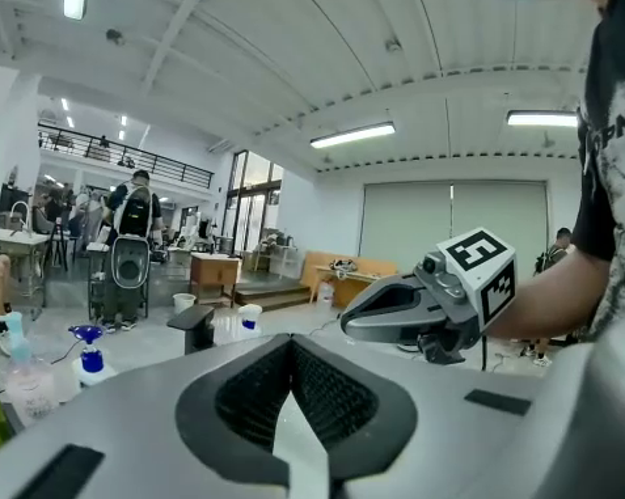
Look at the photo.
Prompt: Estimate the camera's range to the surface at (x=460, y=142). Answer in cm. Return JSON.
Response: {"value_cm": 245.7}

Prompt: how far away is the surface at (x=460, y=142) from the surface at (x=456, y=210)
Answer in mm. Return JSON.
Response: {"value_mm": 1218}

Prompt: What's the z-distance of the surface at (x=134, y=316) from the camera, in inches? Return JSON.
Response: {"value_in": 61.7}

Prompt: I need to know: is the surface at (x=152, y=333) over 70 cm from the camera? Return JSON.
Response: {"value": true}

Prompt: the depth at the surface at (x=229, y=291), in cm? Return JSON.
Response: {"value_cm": 295.8}

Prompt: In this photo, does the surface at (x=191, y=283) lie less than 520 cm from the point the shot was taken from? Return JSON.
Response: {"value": true}

